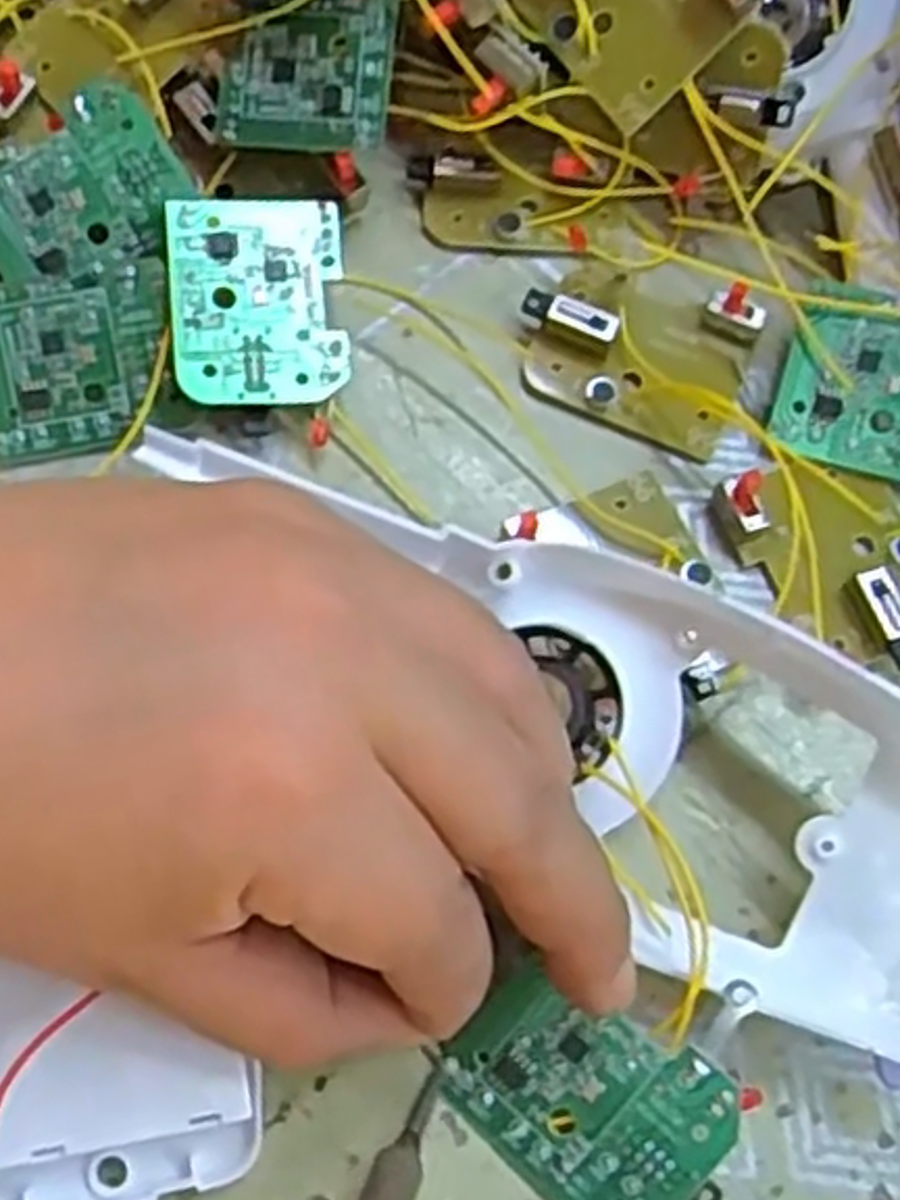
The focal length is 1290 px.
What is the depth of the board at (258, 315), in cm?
25.2
